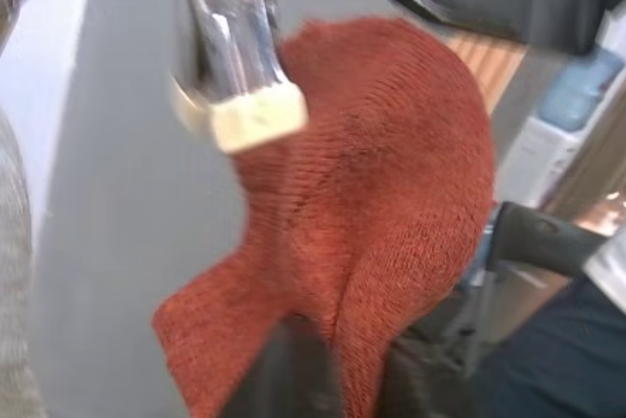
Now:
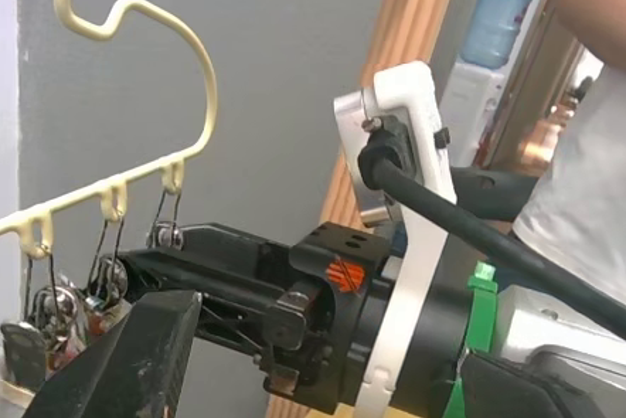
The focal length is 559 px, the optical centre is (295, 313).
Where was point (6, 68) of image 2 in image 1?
[69, 10]
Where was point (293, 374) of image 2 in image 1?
moved
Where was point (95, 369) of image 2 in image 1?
on the gripper
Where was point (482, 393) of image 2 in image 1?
on the gripper
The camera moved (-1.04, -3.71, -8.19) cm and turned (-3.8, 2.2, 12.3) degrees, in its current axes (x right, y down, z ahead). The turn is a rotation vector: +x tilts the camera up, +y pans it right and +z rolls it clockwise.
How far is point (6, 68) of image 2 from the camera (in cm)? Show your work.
Match in image 1: (69, 10)
Lens distortion: small
Without the rotation = (69, 10) rotated by (3.8, -2.2, -12.3) degrees = (-32, 16)
Disparity in y = 16 − 68 = -52 px
Pixels from centre = 16 − 313 = -297 px
Depth = (focal length × move down − pixels from centre × move ahead) / disparity = (559 × (-3.71) − (-297) × (-8.19)) / (-52) = (-2073.89 − 2432.43) / (-52) = -4506.32 / (-52) = 86.7 cm
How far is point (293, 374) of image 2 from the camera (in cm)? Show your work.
Match in image 1: it moved, so can't triangulate
Depth by eye ≈ 17.6 cm
